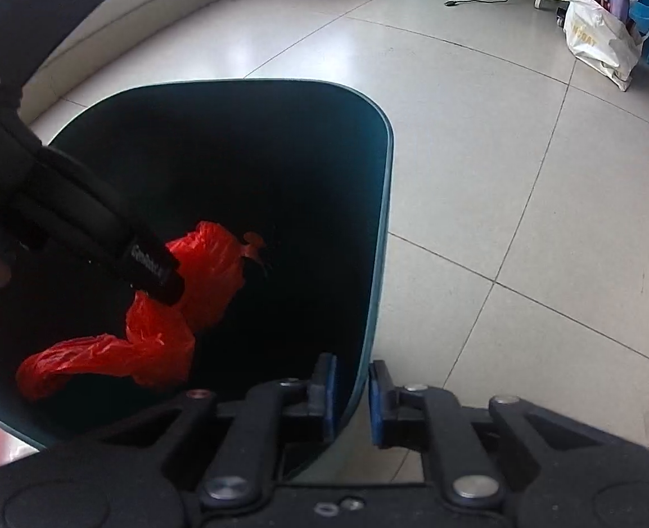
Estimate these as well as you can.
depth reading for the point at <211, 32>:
96.6 cm.
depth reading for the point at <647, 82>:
76.5 cm.
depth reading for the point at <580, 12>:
72.3 cm.
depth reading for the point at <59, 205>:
13.7 cm.
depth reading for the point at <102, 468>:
5.7 cm.
